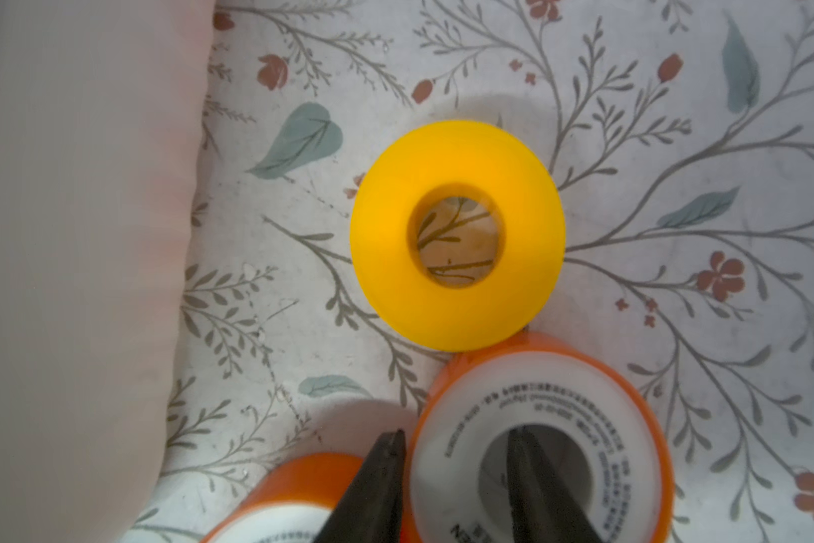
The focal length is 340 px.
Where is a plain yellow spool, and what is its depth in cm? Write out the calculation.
Pixel: (464, 159)
Edge pixels: (350, 235), (565, 235)
Apparent size = 565 - 350 = 215 px
True size ≈ 5.9 cm
Distance from the camera = focal length * true size / apparent size = 340 * 5.9 / 215 = 9.3 cm
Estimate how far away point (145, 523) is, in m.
0.12
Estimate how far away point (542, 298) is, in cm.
9.2
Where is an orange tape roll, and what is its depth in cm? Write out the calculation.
Pixel: (450, 497)
Edge pixels: (409, 450), (667, 450)
Apparent size = 667 - 409 = 258 px
True size ≈ 6.6 cm
Distance from the camera = focal length * true size / apparent size = 340 * 6.6 / 258 = 8.7 cm
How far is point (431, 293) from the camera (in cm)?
9.1
